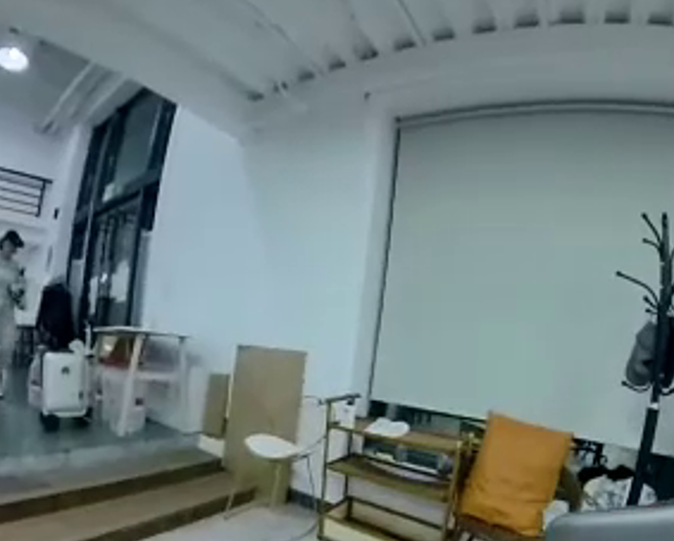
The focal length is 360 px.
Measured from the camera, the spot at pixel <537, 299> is 1.82 metres away.
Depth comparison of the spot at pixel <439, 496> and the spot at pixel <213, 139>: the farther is the spot at pixel <213, 139>.
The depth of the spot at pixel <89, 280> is 4.55 metres.
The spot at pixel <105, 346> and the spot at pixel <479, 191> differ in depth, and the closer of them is the spot at pixel <479, 191>.
